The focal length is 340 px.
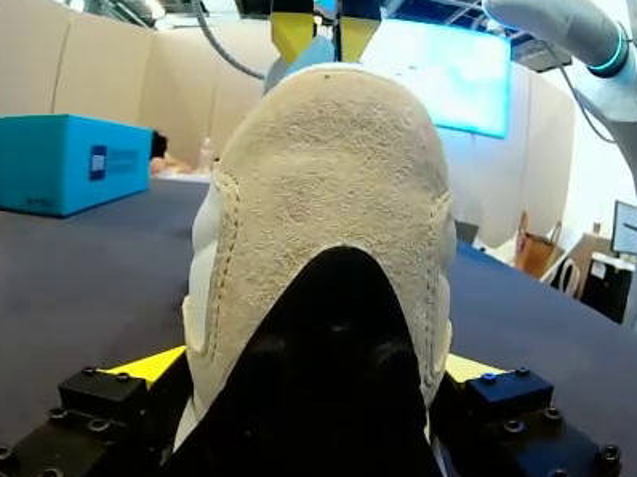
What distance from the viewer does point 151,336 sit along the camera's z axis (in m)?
0.17

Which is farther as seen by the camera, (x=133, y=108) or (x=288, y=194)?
(x=133, y=108)

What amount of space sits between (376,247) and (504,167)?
2.50 metres

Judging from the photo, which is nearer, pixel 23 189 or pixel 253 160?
pixel 253 160

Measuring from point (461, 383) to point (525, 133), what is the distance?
8.746 ft

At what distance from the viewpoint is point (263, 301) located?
0.242ft

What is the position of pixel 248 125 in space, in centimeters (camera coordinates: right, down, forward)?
(-1.7, -2.8, 8.0)

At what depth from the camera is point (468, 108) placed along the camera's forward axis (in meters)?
1.74

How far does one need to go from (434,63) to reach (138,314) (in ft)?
6.75

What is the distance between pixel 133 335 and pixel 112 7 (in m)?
6.54

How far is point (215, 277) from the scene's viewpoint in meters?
0.08

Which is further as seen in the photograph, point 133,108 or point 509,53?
point 133,108

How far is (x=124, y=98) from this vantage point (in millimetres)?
2234

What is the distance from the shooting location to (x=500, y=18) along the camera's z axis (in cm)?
37.8

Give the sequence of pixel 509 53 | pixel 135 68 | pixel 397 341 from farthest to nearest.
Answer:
pixel 135 68
pixel 509 53
pixel 397 341

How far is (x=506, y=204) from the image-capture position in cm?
221.2

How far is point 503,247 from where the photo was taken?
2.10 metres

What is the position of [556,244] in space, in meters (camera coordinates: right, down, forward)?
(1.223, 0.042, 1.433)

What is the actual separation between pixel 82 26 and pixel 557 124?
3847 mm

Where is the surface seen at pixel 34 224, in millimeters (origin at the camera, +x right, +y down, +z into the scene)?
(-351, -12, 310)

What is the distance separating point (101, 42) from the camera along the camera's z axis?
1.87 metres

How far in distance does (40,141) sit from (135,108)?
8.245 feet

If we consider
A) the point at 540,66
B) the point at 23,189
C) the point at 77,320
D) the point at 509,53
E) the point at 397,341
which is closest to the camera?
the point at 397,341
